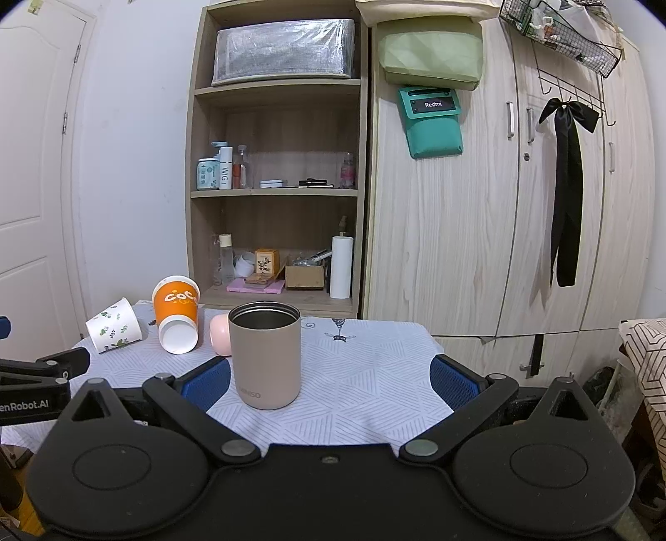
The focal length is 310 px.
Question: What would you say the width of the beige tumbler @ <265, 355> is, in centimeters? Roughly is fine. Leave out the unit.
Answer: 7

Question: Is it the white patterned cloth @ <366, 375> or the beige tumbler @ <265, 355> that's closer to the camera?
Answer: beige tumbler

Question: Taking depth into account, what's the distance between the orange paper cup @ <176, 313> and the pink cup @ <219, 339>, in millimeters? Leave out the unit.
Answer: 80

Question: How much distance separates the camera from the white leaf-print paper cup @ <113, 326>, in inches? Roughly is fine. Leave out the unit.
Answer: 15

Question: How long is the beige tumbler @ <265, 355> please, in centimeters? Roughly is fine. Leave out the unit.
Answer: 12

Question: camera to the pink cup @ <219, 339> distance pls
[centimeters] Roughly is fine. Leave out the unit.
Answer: 39

